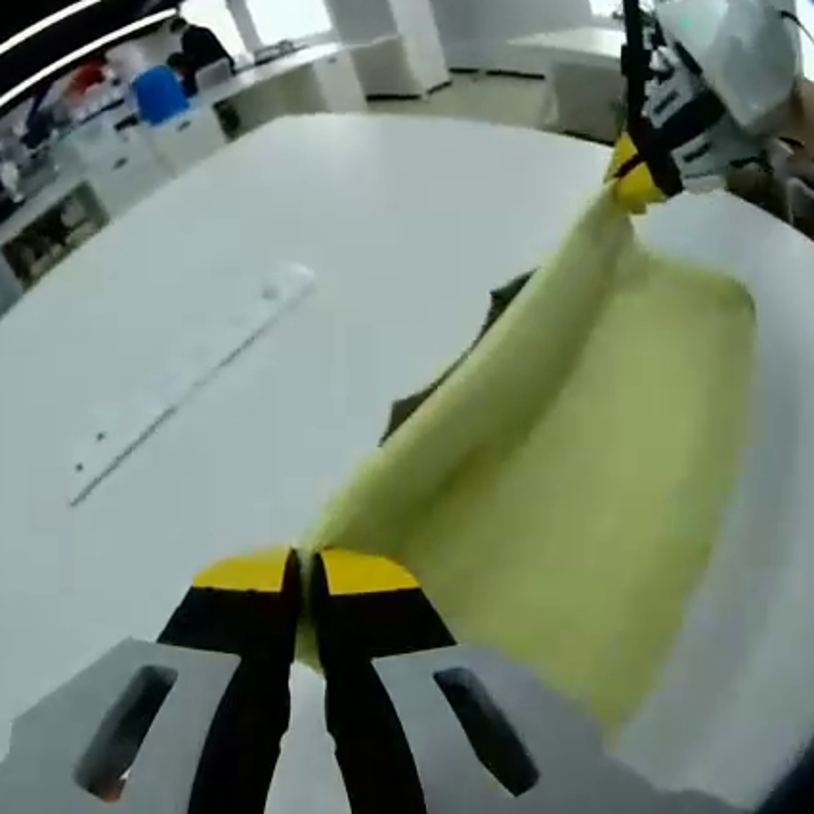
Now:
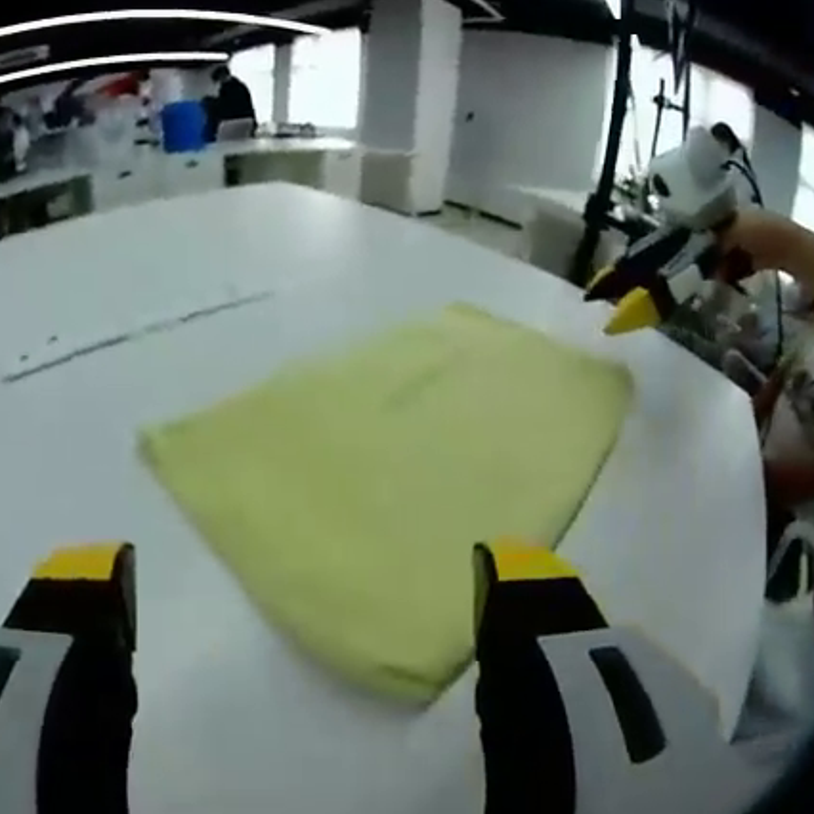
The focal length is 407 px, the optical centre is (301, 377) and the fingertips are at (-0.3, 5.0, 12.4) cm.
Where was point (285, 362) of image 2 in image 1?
[362, 393]
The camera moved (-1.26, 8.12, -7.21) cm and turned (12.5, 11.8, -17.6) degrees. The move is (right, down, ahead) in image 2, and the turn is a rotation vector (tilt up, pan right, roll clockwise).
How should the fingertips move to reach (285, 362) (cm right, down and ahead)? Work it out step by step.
In image 1: (362, 393)
Lens distortion: small
Without the rotation = (362, 393) rotated by (-12.5, -11.8, 17.6) degrees = (258, 488)
Disparity in y = 488 - 362 = 126 px
Pixels from centre = 488 - 377 = 111 px
Depth = (focal length · move down - pixels from centre · move ahead) / disparity = (407 · 8.12 - 111 · (-7.21)) / 126 = (3304.84 - (-800.31)) / 126 = 4105.15 / 126 = 32.6 cm
Right of the camera = (x - centre x) · depth / focal length = (285 - 301) · 32.6 / 407 = -1.3 cm
Down from the camera = (y - centre y) · depth / focal length = (362 - 377) · 32.6 / 407 = -1.2 cm
Offset = (right, down, depth) - fingertips = (-1.3, -1.2, 32.6) - (-0.3, 5.0, 12.4) = (-1.0, -6.2, 20.2) cm
Between the fingers? no
